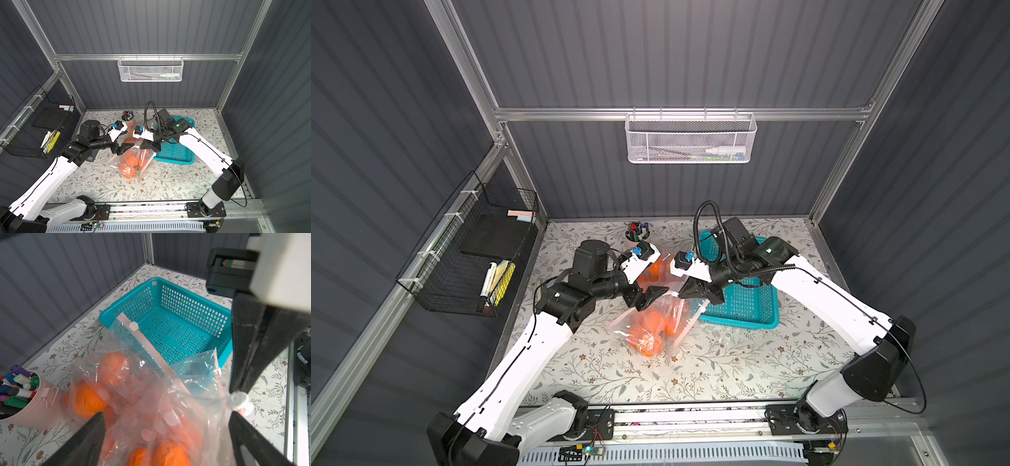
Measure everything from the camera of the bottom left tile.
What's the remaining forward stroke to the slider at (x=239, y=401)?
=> 2.5 centimetres.
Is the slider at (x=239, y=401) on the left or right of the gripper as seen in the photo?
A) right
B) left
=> A
